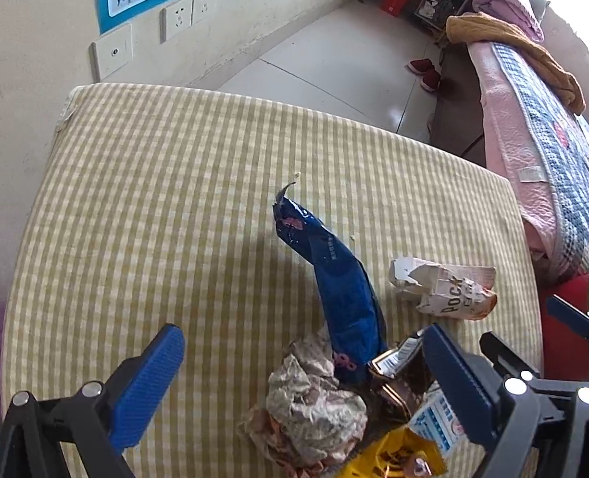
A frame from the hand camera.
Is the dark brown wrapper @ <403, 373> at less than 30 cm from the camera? yes
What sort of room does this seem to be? It looks like a lived-in room with a tiled floor, a wall with sockets and some bedding on the right.
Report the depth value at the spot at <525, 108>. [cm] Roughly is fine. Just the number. 47
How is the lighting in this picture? It looks like soft indoor light, with a very bright patch in the top right corner.
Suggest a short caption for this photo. Gripper over crumpled wrappers
